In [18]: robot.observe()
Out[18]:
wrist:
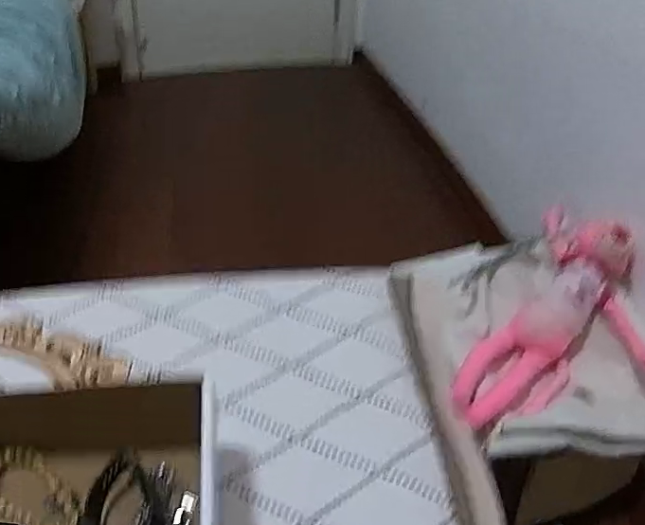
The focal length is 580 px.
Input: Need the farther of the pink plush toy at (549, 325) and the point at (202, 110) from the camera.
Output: the point at (202, 110)
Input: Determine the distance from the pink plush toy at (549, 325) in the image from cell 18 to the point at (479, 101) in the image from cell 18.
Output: 2.3 feet
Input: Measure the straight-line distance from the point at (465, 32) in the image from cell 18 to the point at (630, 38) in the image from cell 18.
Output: 2.0 feet
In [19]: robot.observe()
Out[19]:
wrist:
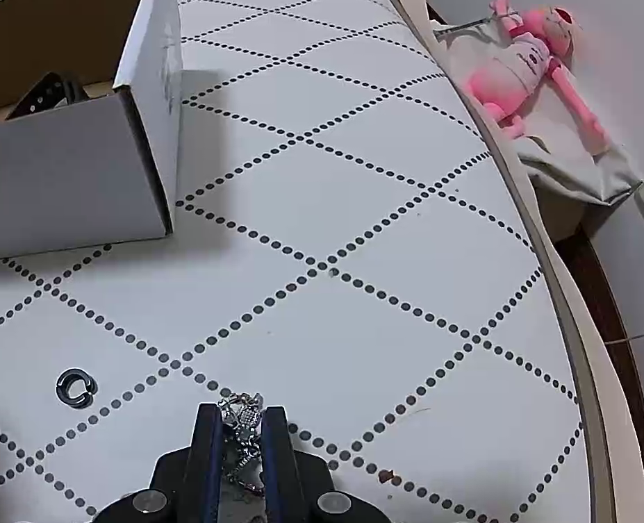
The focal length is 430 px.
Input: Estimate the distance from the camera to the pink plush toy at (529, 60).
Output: 1.9 feet
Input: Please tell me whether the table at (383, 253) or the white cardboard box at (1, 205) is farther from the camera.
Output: the table
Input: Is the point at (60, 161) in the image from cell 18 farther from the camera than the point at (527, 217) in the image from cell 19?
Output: yes
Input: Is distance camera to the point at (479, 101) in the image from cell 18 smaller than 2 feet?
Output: no
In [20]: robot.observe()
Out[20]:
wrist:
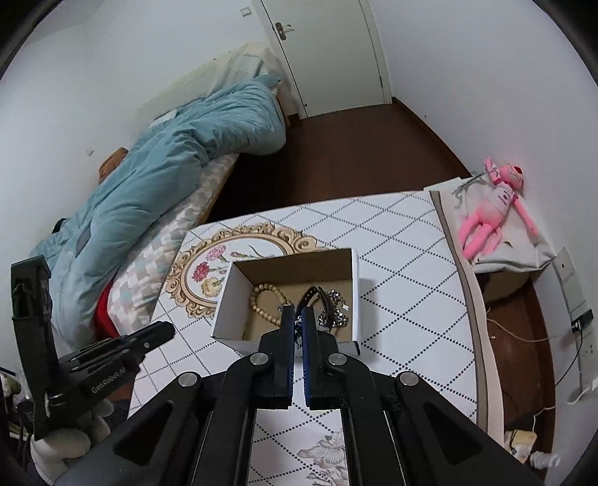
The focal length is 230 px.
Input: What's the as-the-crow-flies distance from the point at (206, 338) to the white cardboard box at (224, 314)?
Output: 0.3 feet
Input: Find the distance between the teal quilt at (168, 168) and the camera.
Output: 1.8 feet
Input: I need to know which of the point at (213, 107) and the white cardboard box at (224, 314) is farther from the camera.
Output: the point at (213, 107)
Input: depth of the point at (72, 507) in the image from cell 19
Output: 0.3 feet
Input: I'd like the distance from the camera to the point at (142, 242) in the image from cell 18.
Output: 4.2 feet
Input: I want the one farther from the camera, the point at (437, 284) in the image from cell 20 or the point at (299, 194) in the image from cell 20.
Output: the point at (299, 194) in the image from cell 20
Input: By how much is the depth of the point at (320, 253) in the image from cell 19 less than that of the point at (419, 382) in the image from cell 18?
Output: 0.9 feet
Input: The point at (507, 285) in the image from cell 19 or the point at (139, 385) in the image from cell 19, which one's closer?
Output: the point at (139, 385) in the image from cell 19
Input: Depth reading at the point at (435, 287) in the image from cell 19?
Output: 0.5 feet
